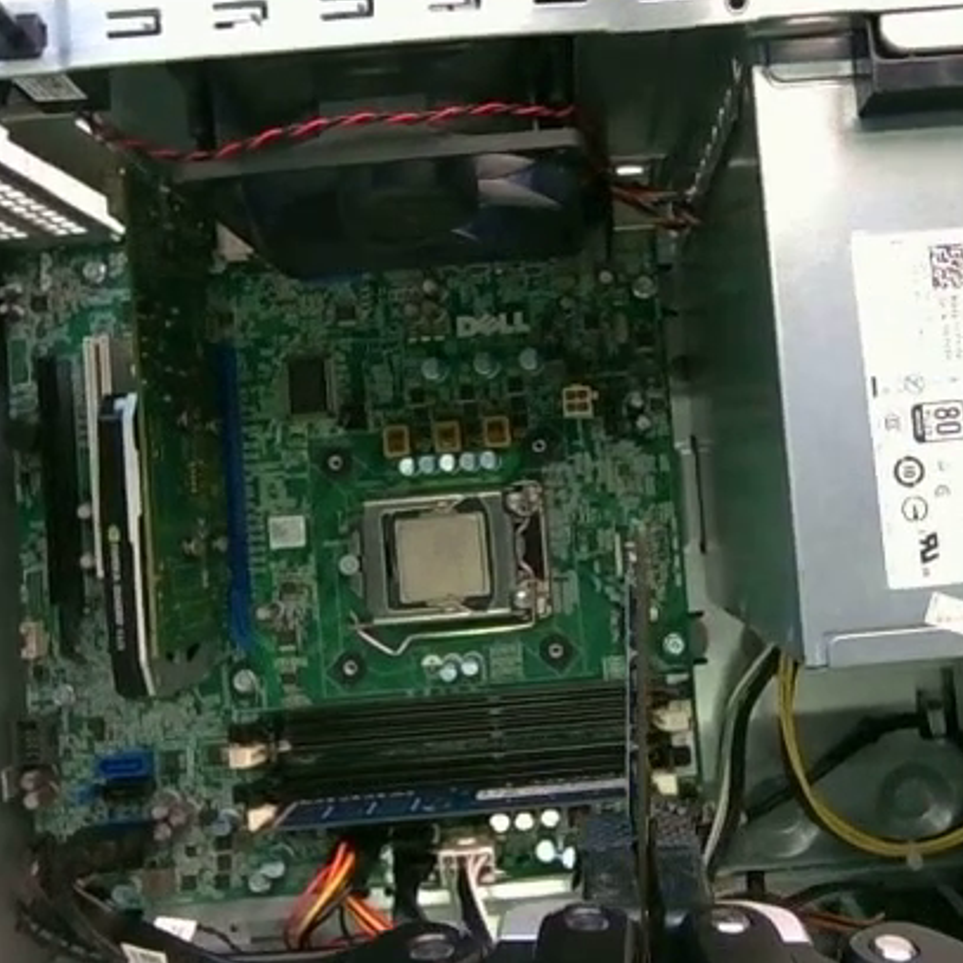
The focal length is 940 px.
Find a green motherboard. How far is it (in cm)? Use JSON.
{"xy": [353, 434], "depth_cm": 34.4}
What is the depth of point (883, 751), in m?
0.350
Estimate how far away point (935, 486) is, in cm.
20.4
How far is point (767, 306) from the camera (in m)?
0.211
